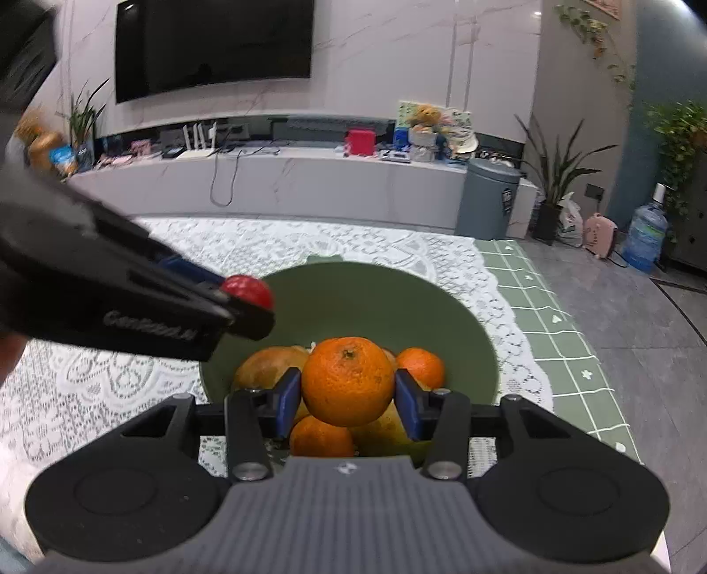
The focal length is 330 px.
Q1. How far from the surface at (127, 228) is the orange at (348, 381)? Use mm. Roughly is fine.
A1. About 130 mm, straight-line.

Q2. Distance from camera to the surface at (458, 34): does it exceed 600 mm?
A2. yes

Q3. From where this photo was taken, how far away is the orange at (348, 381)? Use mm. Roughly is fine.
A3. Its depth is about 120 mm.

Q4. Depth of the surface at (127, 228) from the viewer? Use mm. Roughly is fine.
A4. The surface at (127, 228) sits about 136 mm away.

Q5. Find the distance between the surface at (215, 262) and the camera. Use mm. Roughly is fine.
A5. The camera is 437 mm from the surface at (215, 262).

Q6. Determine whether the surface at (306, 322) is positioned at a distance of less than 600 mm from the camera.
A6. yes

